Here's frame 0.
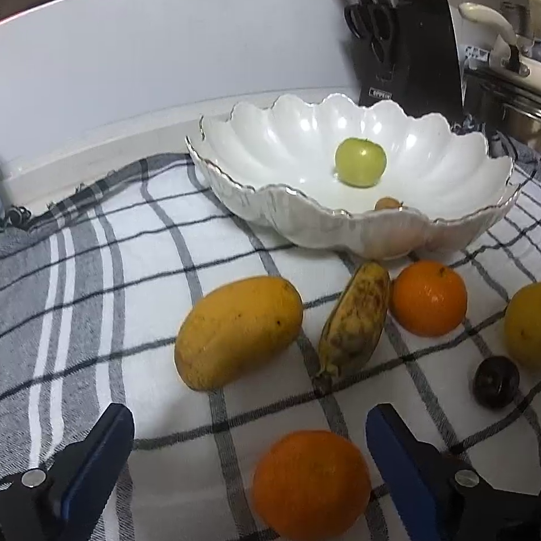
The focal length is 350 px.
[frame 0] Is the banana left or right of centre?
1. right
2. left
1
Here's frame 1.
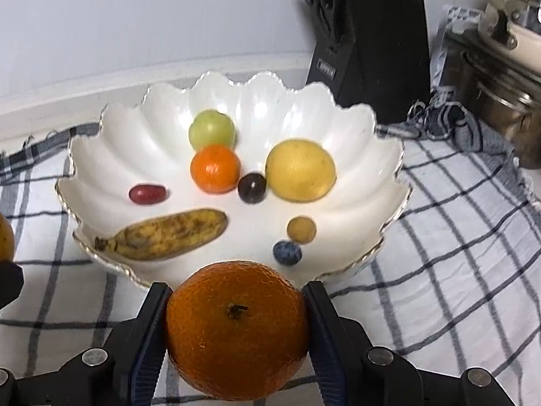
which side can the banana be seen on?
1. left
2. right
1
